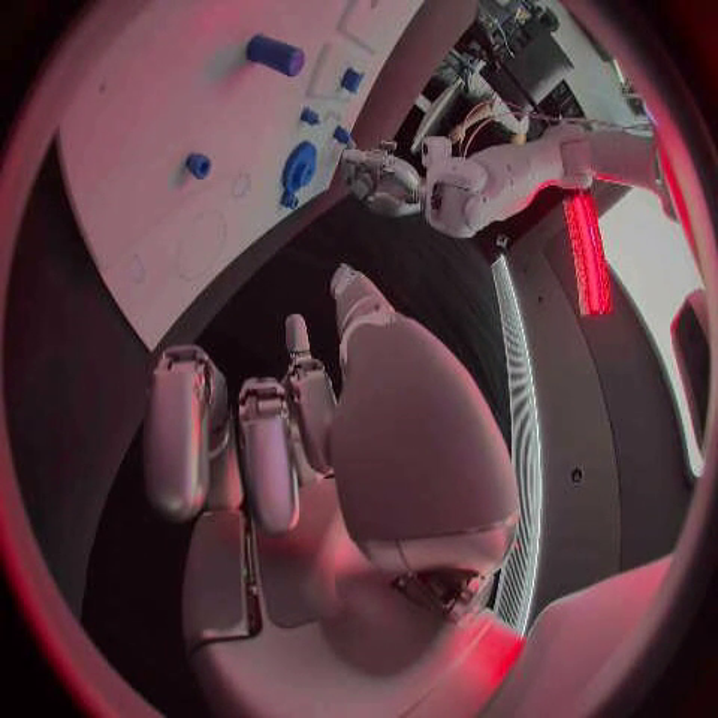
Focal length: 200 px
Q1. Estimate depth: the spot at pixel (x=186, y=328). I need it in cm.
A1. 21.5 centimetres

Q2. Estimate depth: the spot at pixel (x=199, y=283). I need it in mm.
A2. 188 millimetres

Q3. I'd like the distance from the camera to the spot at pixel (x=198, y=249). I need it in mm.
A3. 156 millimetres

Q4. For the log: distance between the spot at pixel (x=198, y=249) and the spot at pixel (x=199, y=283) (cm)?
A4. 4.3 centimetres

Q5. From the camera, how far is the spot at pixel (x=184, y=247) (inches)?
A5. 5.4 inches

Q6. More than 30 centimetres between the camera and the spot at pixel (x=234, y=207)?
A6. nope

